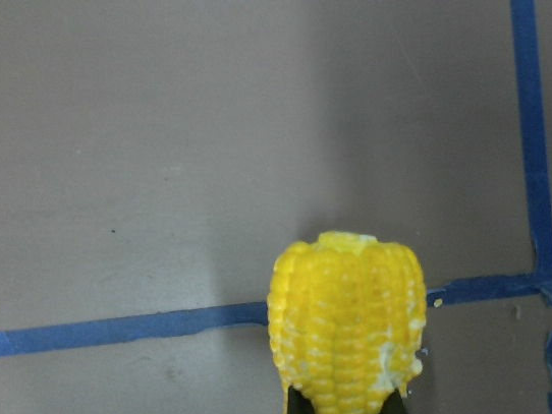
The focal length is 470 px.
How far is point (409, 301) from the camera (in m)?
0.147
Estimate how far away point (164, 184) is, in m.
0.187
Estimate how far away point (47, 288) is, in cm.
18.8
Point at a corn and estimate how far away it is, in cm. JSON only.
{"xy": [346, 297], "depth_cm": 14.1}
